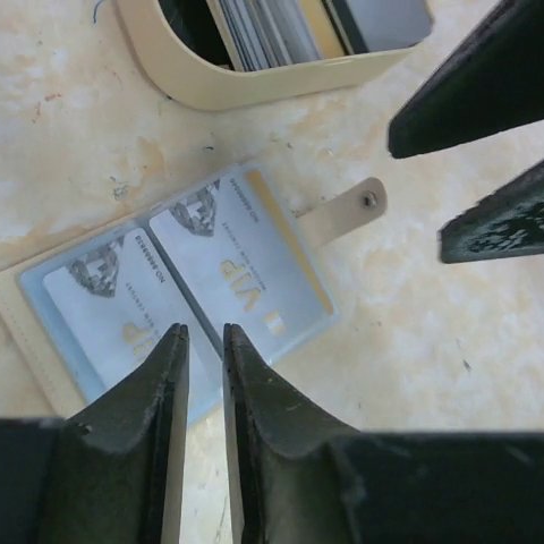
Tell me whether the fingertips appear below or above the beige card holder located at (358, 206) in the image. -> below
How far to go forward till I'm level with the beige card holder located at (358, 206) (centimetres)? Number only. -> 12
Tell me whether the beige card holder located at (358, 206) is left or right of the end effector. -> right
